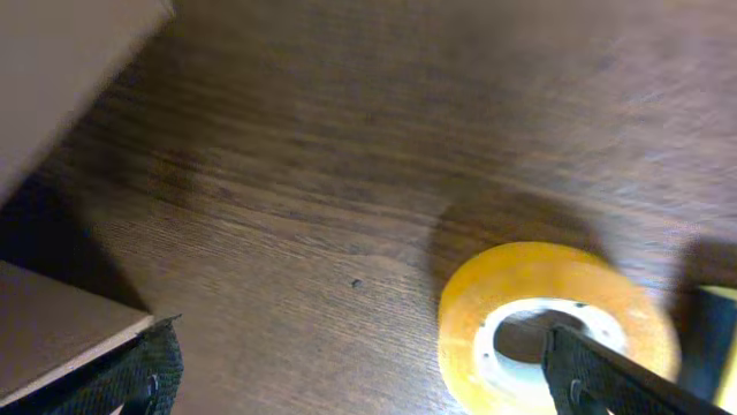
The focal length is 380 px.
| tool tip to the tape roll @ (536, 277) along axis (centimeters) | 1.2 |
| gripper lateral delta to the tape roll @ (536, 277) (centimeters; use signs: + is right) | 4.6 |
